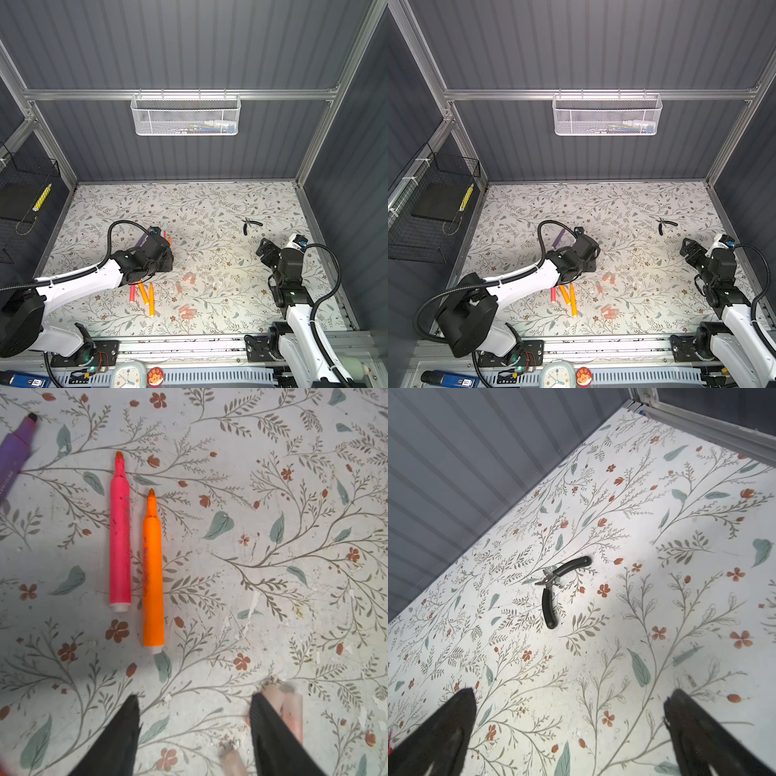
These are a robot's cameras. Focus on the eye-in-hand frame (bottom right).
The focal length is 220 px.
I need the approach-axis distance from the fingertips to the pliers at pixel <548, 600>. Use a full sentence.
Along the tool axis, the pliers at pixel <548, 600> sits beyond the tool tip by 18.8 centimeters.
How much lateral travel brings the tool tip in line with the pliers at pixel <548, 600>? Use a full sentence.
The side-to-side move that centers the gripper on the pliers at pixel <548, 600> is 2.9 centimeters left.
